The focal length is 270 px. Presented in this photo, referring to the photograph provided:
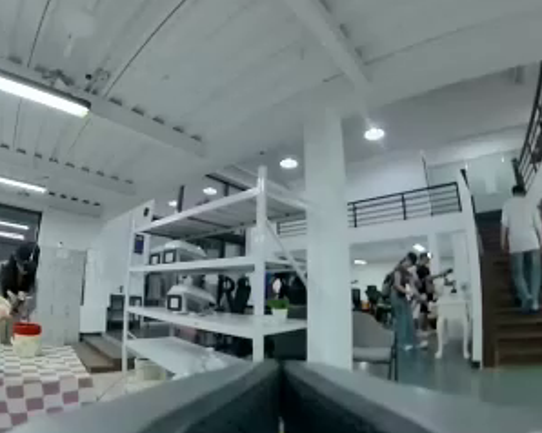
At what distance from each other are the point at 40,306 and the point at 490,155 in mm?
10631

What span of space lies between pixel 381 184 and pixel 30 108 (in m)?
7.94

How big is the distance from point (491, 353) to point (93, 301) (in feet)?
20.59

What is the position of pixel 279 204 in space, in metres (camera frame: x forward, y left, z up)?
(1.976, -0.059, 0.086)

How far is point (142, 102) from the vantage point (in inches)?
93.28

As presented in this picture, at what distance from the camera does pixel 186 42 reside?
1758 mm

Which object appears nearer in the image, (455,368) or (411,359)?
(455,368)

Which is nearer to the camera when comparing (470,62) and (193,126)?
(470,62)

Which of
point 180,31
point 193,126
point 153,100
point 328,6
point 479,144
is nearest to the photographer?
point 328,6

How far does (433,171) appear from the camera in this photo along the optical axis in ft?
22.97

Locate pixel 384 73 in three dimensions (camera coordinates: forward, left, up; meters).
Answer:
(1.838, -0.842, 1.070)

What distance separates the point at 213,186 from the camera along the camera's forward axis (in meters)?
7.24

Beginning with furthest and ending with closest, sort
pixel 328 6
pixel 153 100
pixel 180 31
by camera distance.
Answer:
pixel 153 100
pixel 180 31
pixel 328 6

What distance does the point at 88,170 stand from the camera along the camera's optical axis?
366.7 centimetres

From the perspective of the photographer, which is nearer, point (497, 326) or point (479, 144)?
point (497, 326)

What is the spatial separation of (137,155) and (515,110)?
787.2 cm

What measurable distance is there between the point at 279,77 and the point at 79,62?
5.372ft

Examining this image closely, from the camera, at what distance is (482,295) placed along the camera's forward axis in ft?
8.47

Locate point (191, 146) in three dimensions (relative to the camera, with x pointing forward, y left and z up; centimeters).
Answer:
(297.1, 88.4, 78.9)

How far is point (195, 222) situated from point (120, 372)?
2.60m

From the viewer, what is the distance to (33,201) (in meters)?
4.00

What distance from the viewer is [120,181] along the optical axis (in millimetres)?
4137

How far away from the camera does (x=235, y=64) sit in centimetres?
199.5
